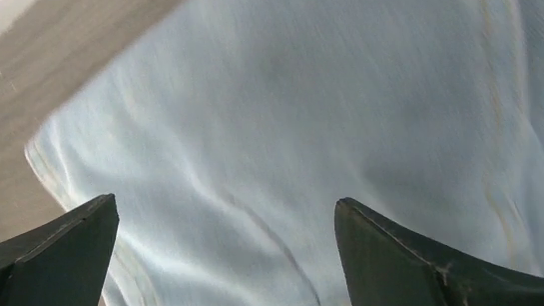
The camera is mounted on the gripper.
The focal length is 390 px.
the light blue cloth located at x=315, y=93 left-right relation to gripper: Right
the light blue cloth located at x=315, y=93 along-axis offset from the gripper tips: 1.3 in
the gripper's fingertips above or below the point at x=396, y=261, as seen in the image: Above
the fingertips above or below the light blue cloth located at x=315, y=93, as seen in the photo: Below
